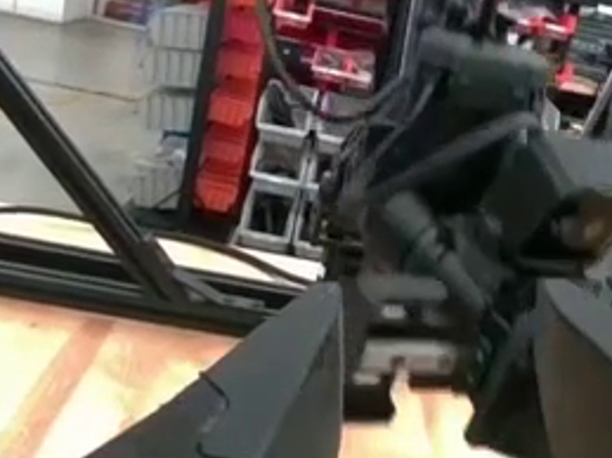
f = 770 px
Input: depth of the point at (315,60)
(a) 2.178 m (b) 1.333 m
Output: (a)
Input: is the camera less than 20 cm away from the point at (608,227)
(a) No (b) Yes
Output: (a)
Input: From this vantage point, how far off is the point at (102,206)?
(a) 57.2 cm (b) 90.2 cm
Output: (a)
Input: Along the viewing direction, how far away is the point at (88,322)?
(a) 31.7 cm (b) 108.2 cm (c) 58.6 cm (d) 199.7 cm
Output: (c)
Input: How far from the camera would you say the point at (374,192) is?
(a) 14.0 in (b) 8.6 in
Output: (a)
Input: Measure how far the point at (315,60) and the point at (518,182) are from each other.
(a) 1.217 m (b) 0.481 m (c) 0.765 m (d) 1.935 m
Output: (d)
